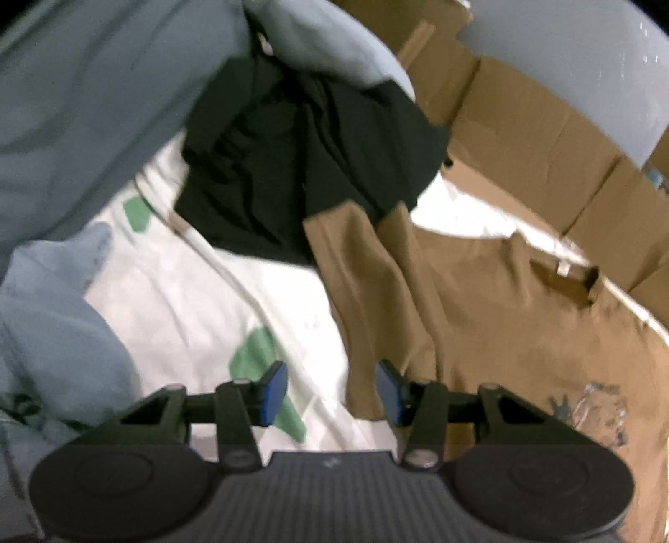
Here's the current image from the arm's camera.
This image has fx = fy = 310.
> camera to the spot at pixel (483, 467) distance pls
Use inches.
2.1
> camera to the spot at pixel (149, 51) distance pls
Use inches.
6.8
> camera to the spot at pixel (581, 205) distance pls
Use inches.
16.0
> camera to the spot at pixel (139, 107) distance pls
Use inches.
8.0
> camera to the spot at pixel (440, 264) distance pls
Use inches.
11.1
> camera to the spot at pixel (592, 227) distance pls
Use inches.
16.2
